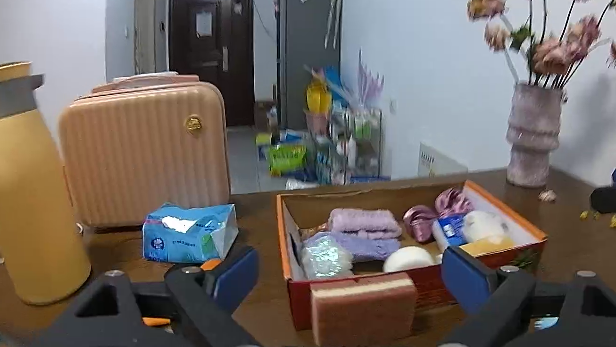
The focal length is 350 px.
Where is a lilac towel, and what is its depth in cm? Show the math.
Pixel: (365, 224)
Opposite edges: (328, 221), (399, 225)
Apparent span = √((399 − 328)² + (225 − 221)²) = 71 px
True span ≈ 10.7 cm
Depth = focal length × true span / apparent span = 350 × 10.7 / 71 = 52.7 cm
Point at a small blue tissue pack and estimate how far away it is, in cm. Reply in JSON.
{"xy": [176, 234], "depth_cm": 44.1}
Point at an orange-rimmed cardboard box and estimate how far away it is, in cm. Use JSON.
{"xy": [299, 211], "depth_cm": 54.2}
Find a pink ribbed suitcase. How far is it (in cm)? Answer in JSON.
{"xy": [139, 149], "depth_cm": 48.7}
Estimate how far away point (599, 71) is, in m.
0.72
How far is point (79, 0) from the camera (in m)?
1.83
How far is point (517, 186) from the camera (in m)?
0.77
